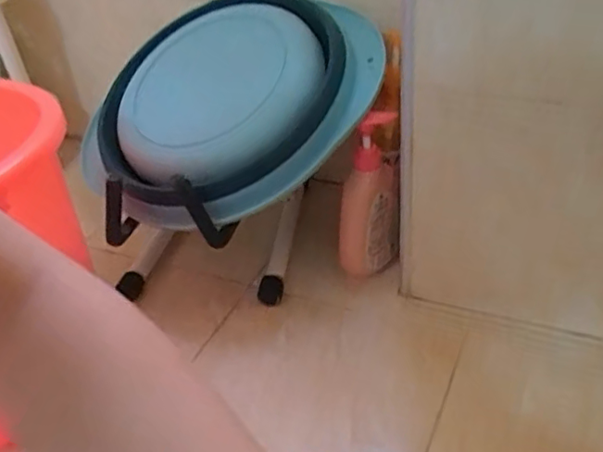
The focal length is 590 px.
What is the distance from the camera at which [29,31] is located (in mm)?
1106

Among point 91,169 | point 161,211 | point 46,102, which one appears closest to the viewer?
point 46,102

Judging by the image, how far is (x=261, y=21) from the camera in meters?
0.78

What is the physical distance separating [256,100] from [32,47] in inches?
23.22

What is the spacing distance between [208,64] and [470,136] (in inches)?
14.30

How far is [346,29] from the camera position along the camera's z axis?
72.4 centimetres

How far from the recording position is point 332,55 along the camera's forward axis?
69.8 centimetres

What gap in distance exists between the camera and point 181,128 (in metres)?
0.74

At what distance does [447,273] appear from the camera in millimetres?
729

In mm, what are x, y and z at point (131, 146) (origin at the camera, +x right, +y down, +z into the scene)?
(-205, -96, 740)

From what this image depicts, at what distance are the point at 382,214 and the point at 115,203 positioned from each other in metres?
0.32

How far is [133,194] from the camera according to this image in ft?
2.35

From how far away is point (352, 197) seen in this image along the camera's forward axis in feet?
2.39

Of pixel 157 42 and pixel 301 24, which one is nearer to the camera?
pixel 301 24

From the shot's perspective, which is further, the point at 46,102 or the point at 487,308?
the point at 487,308

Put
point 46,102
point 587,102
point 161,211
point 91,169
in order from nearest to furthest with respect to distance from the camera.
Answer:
point 587,102 → point 46,102 → point 161,211 → point 91,169

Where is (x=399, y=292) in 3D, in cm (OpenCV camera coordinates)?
(12.9, 8.7, 76.0)

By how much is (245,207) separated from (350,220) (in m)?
0.15

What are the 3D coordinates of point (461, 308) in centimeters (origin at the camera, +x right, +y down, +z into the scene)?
(20.4, 10.6, 73.0)

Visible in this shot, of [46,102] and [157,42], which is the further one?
[157,42]

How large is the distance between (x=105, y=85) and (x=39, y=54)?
0.13 meters

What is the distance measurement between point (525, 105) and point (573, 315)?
28.1 centimetres

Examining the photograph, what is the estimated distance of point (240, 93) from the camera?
0.76 m
